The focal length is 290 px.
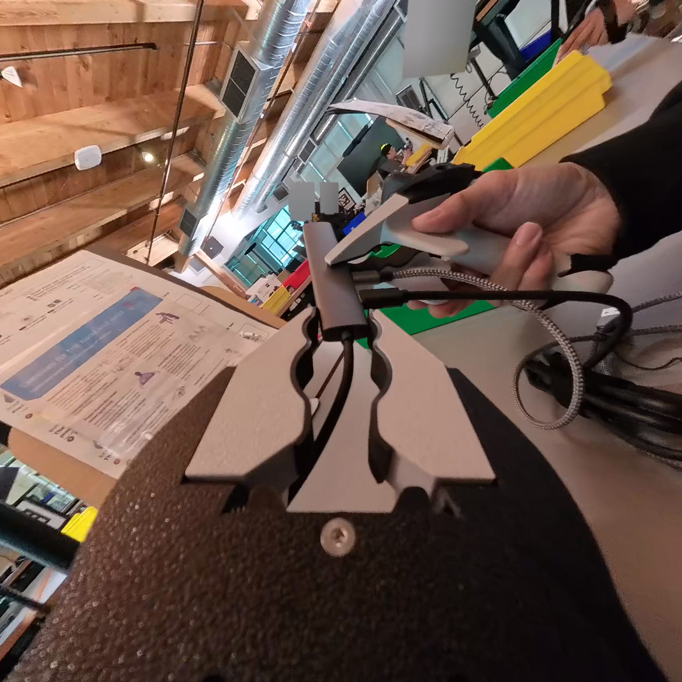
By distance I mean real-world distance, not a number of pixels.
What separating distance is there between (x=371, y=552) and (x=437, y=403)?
0.04 meters

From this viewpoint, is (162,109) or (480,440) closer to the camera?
(480,440)

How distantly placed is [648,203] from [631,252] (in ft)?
0.10

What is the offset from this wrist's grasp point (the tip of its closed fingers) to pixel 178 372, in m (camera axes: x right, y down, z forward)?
(-0.232, 0.060, 0.257)

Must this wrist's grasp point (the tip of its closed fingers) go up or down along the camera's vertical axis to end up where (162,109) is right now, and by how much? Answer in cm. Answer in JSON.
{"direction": "up", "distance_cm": 277.1}

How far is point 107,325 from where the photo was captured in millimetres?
429

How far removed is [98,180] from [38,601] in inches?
183.76

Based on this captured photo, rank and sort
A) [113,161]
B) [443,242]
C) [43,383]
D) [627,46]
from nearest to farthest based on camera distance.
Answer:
[443,242], [43,383], [627,46], [113,161]

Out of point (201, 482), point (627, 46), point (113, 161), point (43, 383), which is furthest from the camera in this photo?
point (113, 161)

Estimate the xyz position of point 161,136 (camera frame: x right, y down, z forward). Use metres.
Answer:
(-2.503, -2.850, 3.996)

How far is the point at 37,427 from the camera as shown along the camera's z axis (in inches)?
13.07

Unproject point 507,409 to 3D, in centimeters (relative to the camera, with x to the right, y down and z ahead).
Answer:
(13.3, 5.5, 22.9)

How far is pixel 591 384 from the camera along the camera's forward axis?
17.4 centimetres

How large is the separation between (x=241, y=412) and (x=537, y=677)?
0.07m

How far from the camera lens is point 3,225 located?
3.19 m

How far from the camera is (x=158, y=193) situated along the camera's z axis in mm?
4385

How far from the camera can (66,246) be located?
426.9cm

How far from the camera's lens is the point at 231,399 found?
83mm

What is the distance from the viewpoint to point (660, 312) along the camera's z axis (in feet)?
0.65

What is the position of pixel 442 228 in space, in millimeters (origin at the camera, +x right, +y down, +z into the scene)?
(59, -65, 166)

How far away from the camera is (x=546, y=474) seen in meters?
0.06

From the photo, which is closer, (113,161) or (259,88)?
(259,88)

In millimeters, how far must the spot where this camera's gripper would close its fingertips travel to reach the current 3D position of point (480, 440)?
97

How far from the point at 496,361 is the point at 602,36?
992mm

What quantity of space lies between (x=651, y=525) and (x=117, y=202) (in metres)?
5.45

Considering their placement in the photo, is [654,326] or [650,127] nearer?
[650,127]

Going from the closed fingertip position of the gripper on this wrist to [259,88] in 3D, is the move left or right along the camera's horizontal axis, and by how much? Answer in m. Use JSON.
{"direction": "left", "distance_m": 0.941}
